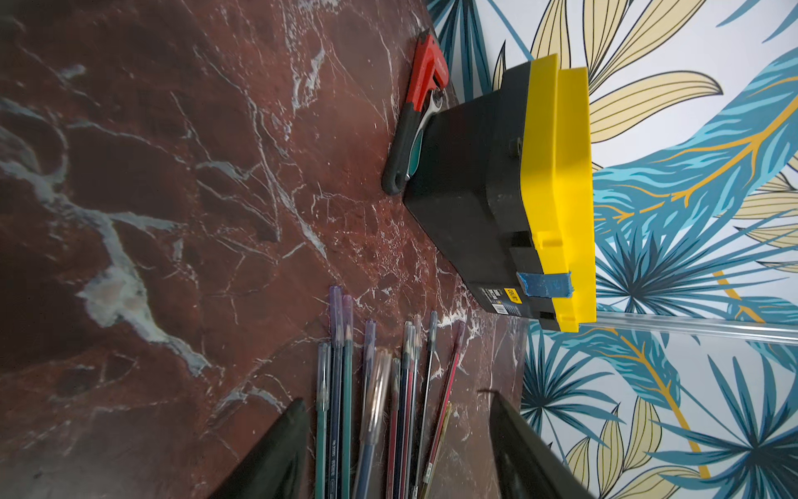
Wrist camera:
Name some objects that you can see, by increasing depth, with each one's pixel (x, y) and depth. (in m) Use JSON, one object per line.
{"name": "black and yellow toolbox", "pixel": [501, 184], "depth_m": 0.237}
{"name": "red and black pliers", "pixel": [430, 72], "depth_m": 0.347}

